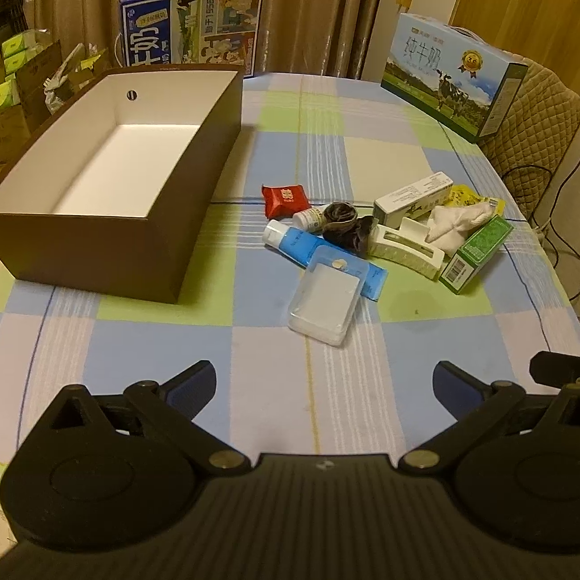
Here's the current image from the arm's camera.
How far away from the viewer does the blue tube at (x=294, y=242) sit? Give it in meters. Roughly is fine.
0.35 meters

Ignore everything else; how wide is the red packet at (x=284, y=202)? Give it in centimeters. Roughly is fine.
4 centimeters

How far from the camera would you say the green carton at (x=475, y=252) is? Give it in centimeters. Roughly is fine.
34 centimeters

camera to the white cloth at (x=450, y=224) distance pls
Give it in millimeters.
369 millimeters

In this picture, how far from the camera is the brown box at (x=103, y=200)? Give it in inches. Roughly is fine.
14 inches

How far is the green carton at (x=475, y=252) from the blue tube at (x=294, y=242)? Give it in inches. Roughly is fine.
8 inches

